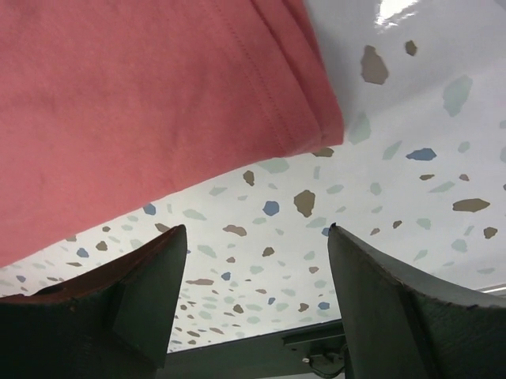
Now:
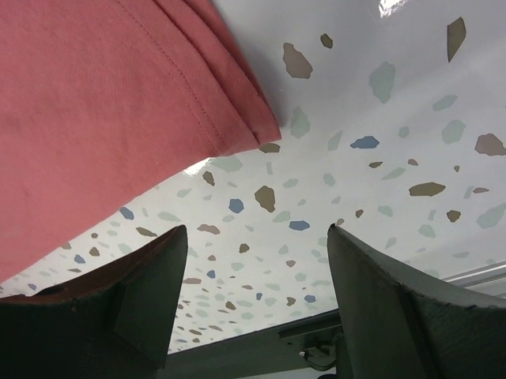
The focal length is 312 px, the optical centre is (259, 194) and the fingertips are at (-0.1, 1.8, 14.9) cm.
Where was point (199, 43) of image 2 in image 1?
[281, 36]
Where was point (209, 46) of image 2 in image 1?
[292, 40]
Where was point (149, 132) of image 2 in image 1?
[205, 125]
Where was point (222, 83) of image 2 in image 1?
[301, 81]
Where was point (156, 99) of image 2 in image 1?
[221, 90]
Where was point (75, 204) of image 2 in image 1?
[98, 195]
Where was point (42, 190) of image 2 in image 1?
[63, 177]
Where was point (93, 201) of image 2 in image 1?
[123, 193]
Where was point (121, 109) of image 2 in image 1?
[178, 97]
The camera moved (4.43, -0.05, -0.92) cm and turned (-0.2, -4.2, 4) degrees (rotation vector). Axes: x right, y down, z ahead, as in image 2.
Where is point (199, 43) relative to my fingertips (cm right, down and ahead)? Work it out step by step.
Same point in image 1: (281, 36)
Lens distortion: small
Without the rotation = (281, 36) rotated by (0.2, 4.2, -4) degrees = (293, 32)
Parallax in x = 293 − 199 = 94 px
Pixels from centre = 293 − 259 = 34 px
Depth = (focal length × move right − pixels from centre × move ahead) ÷ parallax = (312 × 4.43 − 34 × (-0.92)) ÷ 94 = (1382.16 − (-31.28)) ÷ 94 = 1413.44 ÷ 94 = 15.0 cm
Right of the camera = (x − centre x) × depth ÷ focal length = (199 − 259) × 15.0 ÷ 312 = -2.9 cm
Down from the camera = (y − centre y) × depth ÷ focal length = (43 − 194) × 15.0 ÷ 312 = -7.3 cm
Offset = (right, down, depth) − fingertips = (-2.9, -7.3, 15.0) − (-0.1, 1.8, 14.9) = (-2.8, -9.1, 0.1) cm
Would closing now pinch that exact spot? no
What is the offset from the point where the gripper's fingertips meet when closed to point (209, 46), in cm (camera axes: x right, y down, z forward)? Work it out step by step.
Same point in image 1: (292, 40)
Lens distortion: small
Without the rotation = (292, 40) rotated by (0.2, 4.2, -4) degrees = (304, 34)
Parallax in x = 304 − 209 = 95 px
Pixels from centre = 304 − 259 = 45 px
Depth = (focal length × move right − pixels from centre × move ahead) ÷ parallax = (312 × 4.43 − 45 × (-0.92)) ÷ 95 = (1382.16 − (-41.4)) ÷ 95 = 1423.56 ÷ 95 = 15.0 cm
Right of the camera = (x − centre x) × depth ÷ focal length = (209 − 259) × 15.0 ÷ 312 = -2.4 cm
Down from the camera = (y − centre y) × depth ÷ focal length = (46 − 194) × 15.0 ÷ 312 = -7.1 cm
Offset = (right, down, depth) − fingertips = (-2.4, -7.1, 15.0) − (-0.1, 1.8, 14.9) = (-2.3, -8.9, 0.1) cm
Would closing now pinch that exact spot? no
